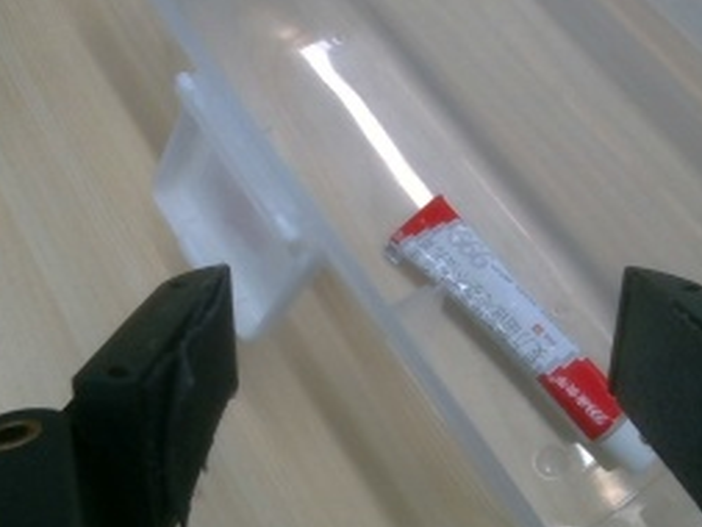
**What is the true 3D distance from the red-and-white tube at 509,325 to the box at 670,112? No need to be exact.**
around 13 cm

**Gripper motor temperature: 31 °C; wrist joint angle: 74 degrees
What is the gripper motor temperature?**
31 °C

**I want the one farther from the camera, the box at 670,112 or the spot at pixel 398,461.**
the box at 670,112

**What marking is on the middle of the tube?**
It has lines of small dark print on a pale background.

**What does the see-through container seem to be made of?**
Clear plastic

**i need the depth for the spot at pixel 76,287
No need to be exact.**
around 26 cm

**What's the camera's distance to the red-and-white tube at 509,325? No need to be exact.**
around 23 cm

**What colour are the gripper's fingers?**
Black

